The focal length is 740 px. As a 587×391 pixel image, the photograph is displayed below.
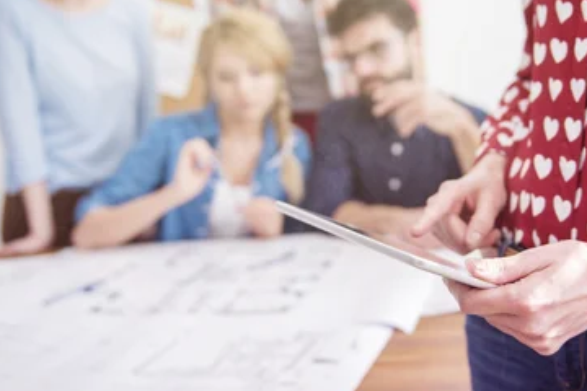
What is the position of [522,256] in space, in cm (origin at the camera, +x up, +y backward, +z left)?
(-4, -48, -15)

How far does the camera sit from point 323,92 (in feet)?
4.76

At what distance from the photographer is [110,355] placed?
40.8 inches

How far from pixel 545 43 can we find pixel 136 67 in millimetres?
1026

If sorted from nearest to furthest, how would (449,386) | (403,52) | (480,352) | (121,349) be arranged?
(480,352)
(449,386)
(121,349)
(403,52)

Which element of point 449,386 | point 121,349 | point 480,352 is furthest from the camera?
point 121,349

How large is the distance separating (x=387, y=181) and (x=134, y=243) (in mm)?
528

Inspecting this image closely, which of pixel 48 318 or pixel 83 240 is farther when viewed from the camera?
pixel 83 240

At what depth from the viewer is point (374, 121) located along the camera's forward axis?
1.43 meters

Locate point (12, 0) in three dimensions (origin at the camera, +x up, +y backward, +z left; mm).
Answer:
(381, -1502, 546)

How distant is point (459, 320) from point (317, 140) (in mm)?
517

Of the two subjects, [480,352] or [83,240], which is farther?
[83,240]

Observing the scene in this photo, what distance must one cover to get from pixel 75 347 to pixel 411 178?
2.22 feet

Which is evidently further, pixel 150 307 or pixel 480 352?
pixel 150 307

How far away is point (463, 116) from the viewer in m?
1.41

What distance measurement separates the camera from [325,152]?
4.78 feet

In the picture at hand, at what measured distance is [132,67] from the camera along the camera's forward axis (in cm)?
150

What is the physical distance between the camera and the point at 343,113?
1442 millimetres

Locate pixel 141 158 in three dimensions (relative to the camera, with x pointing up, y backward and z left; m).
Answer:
(0.07, -1.51, 0.30)

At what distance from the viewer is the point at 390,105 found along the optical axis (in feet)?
4.67

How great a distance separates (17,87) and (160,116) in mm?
285

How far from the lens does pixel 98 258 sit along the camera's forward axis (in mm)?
1469

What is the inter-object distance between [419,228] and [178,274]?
768 millimetres
